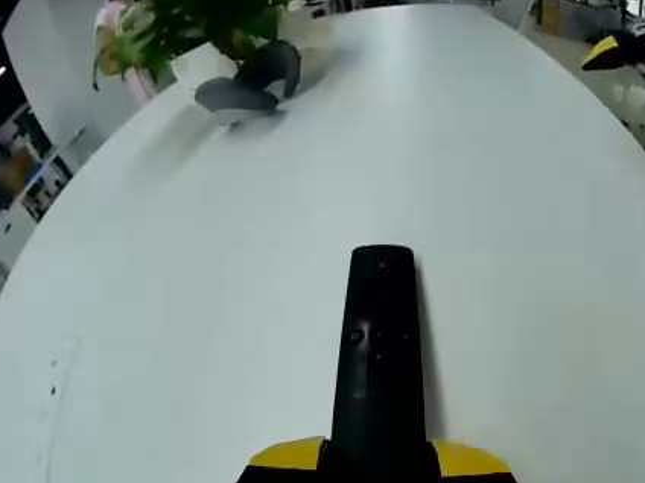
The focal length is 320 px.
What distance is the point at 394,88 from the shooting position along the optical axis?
0.378 metres

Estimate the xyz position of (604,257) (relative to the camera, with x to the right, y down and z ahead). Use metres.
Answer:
(0.182, 0.005, 0.150)

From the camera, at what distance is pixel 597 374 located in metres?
0.109

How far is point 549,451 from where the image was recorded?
0.316 feet

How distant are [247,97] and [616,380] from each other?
0.428m

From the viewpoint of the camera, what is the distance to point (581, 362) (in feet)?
0.385

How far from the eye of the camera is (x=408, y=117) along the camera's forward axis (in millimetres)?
316

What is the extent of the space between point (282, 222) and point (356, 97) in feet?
0.739

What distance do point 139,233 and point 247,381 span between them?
239 millimetres

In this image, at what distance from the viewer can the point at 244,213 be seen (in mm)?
275

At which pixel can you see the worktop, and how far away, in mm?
[183,330], 209 mm

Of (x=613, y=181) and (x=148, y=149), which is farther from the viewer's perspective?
(x=148, y=149)

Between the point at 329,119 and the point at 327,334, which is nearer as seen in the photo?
the point at 327,334

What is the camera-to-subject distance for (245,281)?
221mm

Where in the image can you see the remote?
(376, 368)

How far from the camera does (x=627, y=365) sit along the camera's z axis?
104 mm

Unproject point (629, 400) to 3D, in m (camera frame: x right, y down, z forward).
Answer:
(0.155, 0.079, 0.092)

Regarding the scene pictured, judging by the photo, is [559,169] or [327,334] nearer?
[327,334]

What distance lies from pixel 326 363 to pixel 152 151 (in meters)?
0.499
